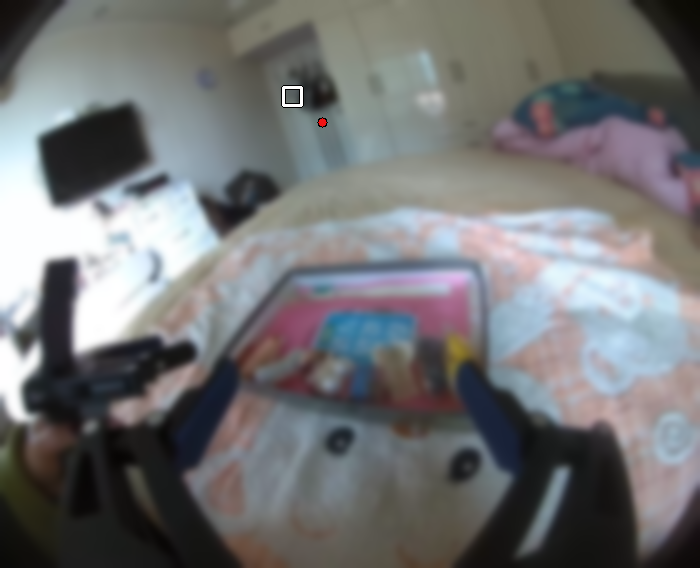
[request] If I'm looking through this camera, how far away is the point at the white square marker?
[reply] ~267.1 centimeters
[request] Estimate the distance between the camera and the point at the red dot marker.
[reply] ~288.7 centimeters
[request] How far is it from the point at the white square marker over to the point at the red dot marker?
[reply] ~53.8 centimeters
